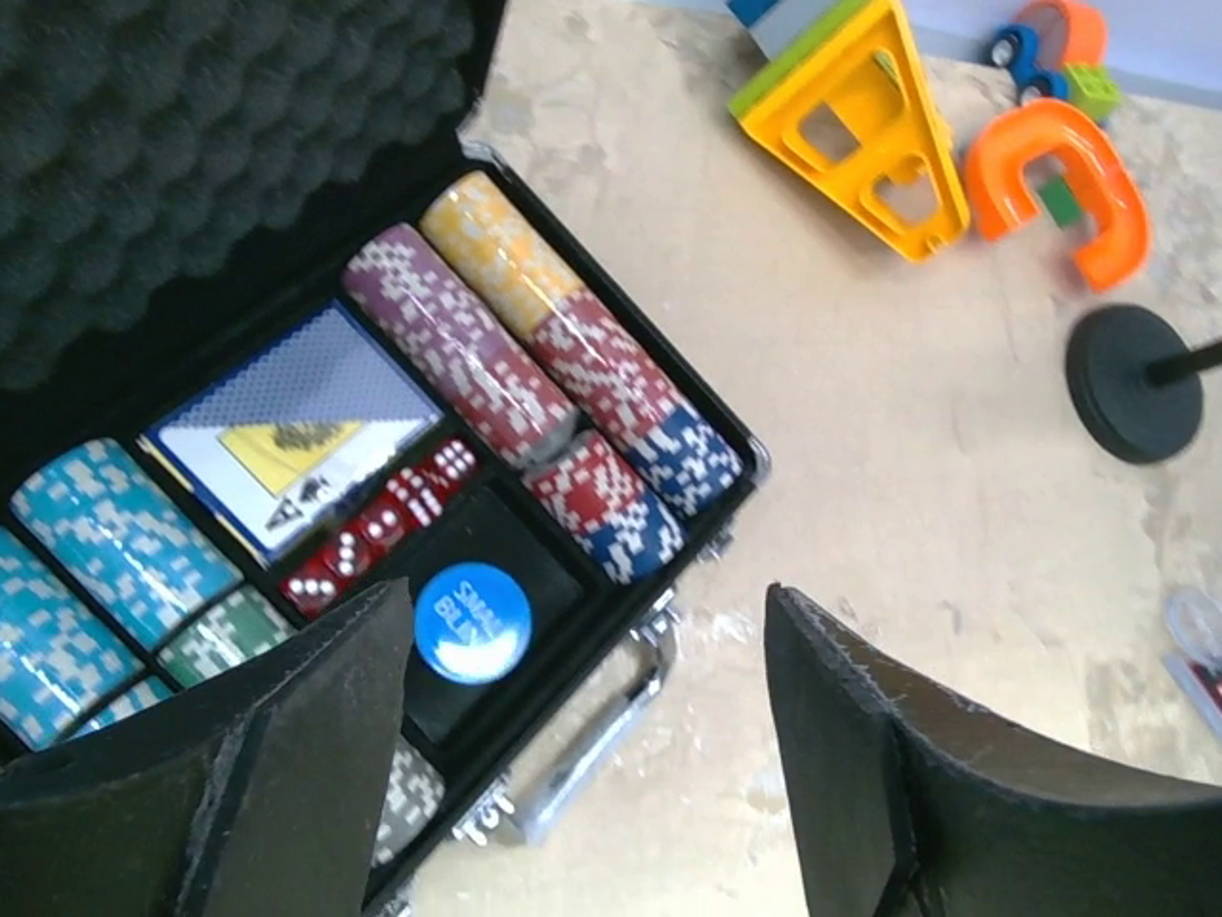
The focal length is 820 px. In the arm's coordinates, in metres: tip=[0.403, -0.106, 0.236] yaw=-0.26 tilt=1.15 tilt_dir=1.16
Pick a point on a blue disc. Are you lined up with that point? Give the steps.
Blue disc: at (470, 623)
Where the gripper would land if lowered straight down: (430, 659)
Error right in the image ≈ 0.014 m
Error up in the image ≈ 0.014 m
Image right, in the arm's axes = (cos(yaw), sin(yaw)) = (cos(-0.26), sin(-0.26)) = (0.966, -0.257)
Image up, in the arm's axes = (-sin(yaw), cos(yaw)) = (0.257, 0.966)
Move = error right × image right + error up × image up = 0.014 × (0.966, -0.257) + 0.014 × (0.257, 0.966) = (0.017, 0.010) m
Goal = tip + move = (0.403, -0.106) + (0.017, 0.010) = (0.420, -0.096) m
Length of the move = √(0.017² + 0.010²) = 0.01972 m
Lined up (within 0.02 m)? 0.01972 < 0.02, so yes
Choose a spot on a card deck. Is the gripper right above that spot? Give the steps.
Card deck: at (296, 430)
Where the gripper would land if lowered straight down: (430, 659)
Error right in the image ≈ -0.062 m
Error up in the image ≈ 0.083 m
Image right, in the arm's axes = (cos(yaw), sin(yaw)) = (cos(-0.26), sin(-0.26)) = (0.966, -0.257)
Image up, in the arm's axes = (-sin(yaw), cos(yaw)) = (0.257, 0.966)
Move = error right × image right + error up × image up = -0.062 × (0.966, -0.257) + 0.083 × (0.257, 0.966) = (-0.039, 0.096) m
Goal = tip + move = (0.403, -0.106) + (-0.039, 0.096) = (0.364, -0.010) m
Length of the move = √((-0.039)² + 0.096²) = 0.104 m
Lined up (within 0.02 m)? 0.104 ≥ 0.02, so no
